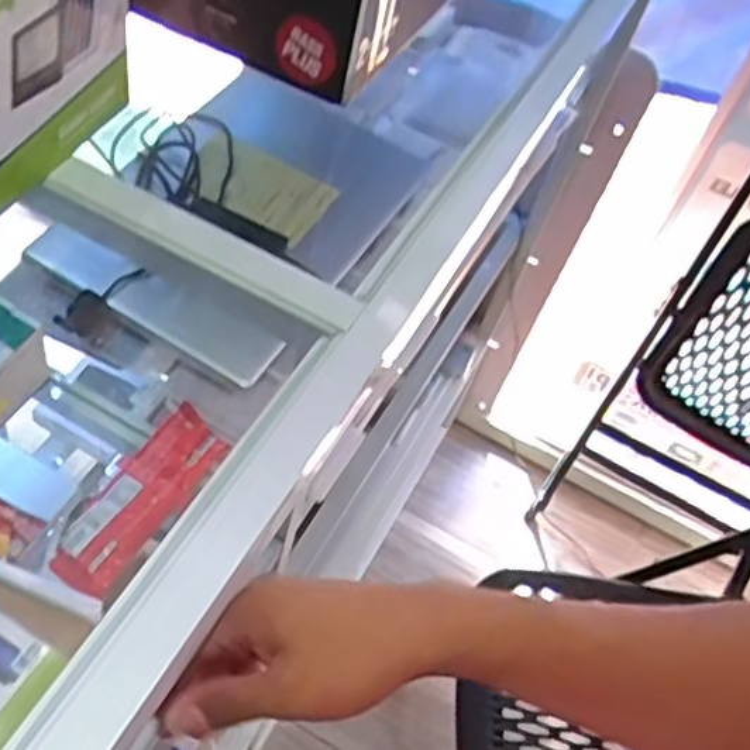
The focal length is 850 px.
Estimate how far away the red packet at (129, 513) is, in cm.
67.8
